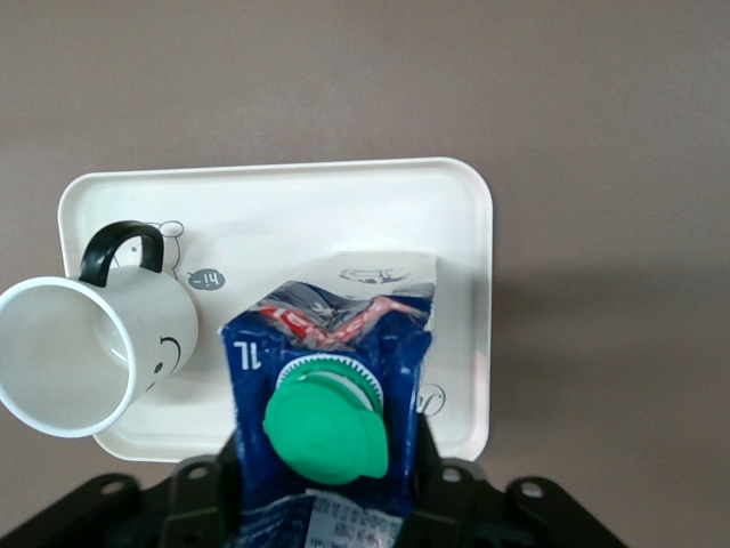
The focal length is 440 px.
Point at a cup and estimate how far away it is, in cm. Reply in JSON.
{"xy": [92, 341], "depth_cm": 30.3}
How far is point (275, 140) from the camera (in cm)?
30.2
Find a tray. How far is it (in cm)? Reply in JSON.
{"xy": [240, 227], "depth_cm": 31.1}
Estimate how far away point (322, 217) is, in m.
0.30
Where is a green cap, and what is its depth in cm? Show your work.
Pixel: (323, 422)
Edges: (314, 356), (333, 484)
Span in pixels = sqrt((333 - 314)^2 + (484 - 356)^2) = 129 px
Real span: about 3.4 cm
Distance from the camera = focal length * real span / span in pixels = 440 * 3.4 / 129 = 11.6 cm
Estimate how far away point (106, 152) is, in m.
0.32
